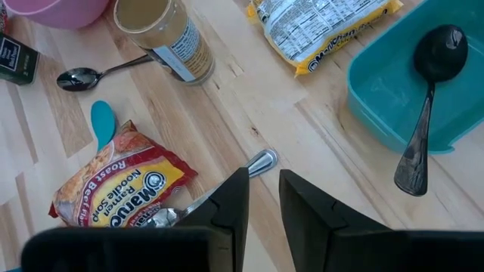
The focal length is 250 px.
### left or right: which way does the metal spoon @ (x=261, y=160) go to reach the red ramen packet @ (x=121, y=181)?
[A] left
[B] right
A

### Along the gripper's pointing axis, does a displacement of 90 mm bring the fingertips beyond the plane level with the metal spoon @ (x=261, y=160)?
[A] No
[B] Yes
A

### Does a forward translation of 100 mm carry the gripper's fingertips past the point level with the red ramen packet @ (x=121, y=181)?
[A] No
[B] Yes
A

